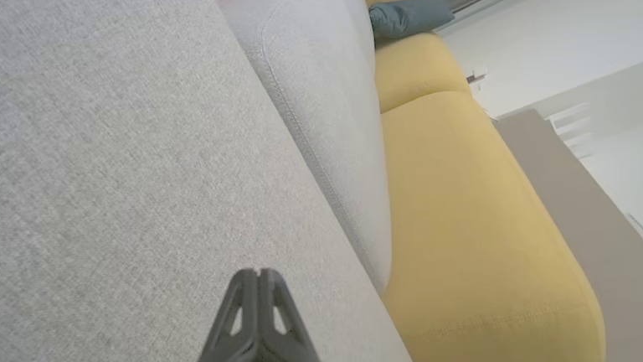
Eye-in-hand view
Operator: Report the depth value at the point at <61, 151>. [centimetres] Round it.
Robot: I'd estimate 15 cm.
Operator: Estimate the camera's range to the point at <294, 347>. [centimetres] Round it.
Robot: I'd say 7 cm.
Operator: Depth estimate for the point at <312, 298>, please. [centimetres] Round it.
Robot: Somewhere near 31 cm.
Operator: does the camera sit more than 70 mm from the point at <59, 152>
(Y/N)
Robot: Y
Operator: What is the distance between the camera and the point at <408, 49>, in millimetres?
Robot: Its depth is about 2254 mm.
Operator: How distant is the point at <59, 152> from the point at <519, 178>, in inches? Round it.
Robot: About 45 in apart.
